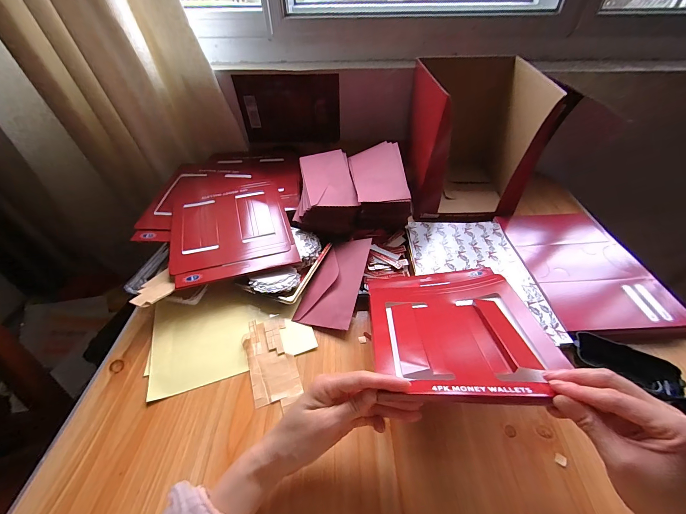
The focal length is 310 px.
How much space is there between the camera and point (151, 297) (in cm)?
44.3

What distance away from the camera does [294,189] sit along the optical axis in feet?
2.112

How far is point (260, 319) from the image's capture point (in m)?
0.468

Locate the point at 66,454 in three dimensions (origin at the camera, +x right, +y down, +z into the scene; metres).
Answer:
(-0.310, 0.222, 0.343)

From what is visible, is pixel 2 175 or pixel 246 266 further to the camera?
pixel 2 175

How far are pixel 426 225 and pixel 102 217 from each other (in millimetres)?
971

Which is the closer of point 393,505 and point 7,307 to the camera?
point 393,505

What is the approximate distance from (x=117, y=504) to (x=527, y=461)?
1.417 ft

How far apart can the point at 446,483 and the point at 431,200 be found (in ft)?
1.459

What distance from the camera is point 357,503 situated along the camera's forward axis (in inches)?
12.18

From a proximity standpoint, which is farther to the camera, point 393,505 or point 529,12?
point 529,12

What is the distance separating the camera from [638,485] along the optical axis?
23.8cm

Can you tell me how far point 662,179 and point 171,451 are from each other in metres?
1.578

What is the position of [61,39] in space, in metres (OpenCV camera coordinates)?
(-0.507, -0.392, 0.550)

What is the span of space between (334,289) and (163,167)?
0.546 m

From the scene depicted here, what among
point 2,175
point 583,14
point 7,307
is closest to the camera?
point 583,14

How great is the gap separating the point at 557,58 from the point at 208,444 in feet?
3.298

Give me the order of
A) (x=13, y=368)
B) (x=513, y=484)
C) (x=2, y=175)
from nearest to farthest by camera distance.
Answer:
(x=513, y=484)
(x=13, y=368)
(x=2, y=175)

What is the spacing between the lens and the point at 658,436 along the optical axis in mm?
238

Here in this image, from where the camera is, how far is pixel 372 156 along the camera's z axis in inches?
24.91

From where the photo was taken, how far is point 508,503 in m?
0.306

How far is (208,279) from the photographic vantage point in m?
0.479

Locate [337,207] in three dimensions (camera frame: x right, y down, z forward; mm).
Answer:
(-9, -90, 552)
